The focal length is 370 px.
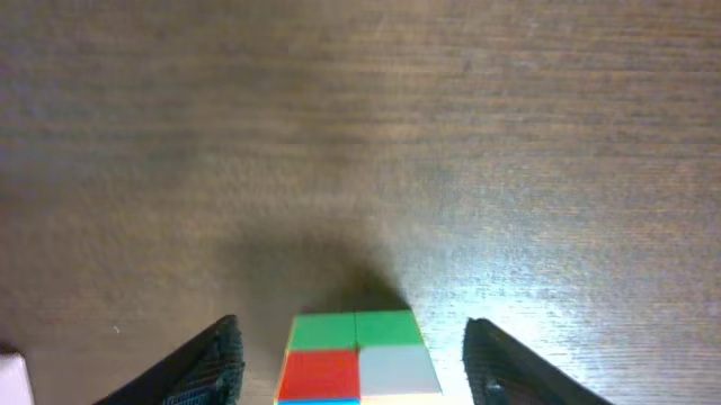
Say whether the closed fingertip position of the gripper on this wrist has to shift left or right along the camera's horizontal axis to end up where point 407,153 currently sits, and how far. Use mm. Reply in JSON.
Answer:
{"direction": "right", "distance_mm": 19}

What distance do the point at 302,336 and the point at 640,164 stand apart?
148mm

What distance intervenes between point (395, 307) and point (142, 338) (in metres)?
0.108

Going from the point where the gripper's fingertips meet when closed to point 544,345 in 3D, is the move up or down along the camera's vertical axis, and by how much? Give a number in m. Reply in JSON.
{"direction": "down", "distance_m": 0.029}

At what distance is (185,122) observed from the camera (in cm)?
13.4

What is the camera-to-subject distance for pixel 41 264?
0.144m

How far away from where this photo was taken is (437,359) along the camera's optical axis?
6.30 inches

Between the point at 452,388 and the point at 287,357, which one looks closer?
the point at 287,357

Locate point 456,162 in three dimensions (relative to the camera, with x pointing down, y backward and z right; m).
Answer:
(-0.015, -0.141, 0.038)

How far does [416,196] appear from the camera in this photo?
0.143m

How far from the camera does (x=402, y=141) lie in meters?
0.138

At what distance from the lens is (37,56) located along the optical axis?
0.417ft

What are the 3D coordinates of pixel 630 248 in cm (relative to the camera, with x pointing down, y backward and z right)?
(2.0, -15.2, 11.4)

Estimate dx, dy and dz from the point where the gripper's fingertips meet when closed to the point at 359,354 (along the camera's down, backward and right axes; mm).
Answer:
(17, -28, 1)

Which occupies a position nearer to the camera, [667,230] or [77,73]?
[77,73]

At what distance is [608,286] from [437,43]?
0.125 meters

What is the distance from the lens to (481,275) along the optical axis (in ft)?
0.498

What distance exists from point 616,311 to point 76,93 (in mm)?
233

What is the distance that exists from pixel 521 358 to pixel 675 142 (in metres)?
0.130

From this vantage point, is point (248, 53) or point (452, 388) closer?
point (248, 53)

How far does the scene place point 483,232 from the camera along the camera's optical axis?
14.7 centimetres

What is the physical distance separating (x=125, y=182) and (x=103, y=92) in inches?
1.31

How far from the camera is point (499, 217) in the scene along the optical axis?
14.6 cm

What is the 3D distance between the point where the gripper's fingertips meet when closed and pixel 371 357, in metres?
0.033

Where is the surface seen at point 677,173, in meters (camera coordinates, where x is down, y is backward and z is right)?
(-0.011, -0.145, 0.129)
